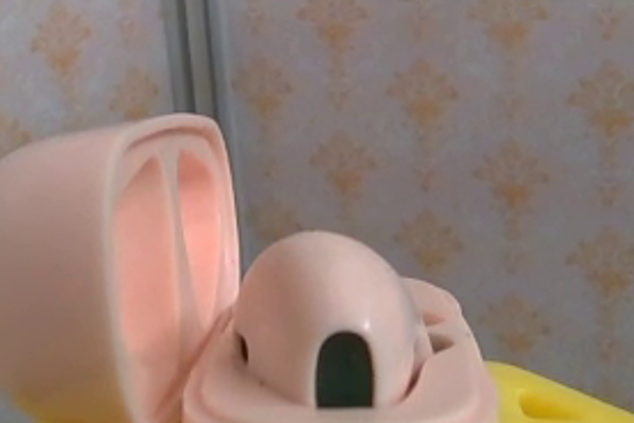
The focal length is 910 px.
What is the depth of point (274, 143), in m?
0.77
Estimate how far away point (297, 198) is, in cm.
77.2
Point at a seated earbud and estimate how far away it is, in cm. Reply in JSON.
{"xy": [327, 322], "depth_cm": 5.8}
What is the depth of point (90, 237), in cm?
5.9
